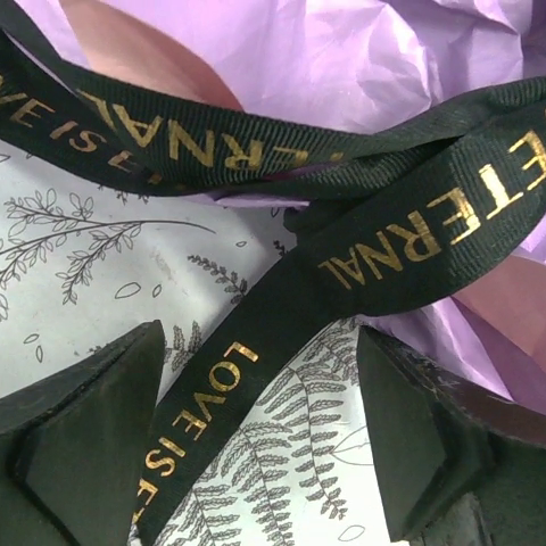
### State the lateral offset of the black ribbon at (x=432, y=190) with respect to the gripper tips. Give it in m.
Right by 0.032 meters

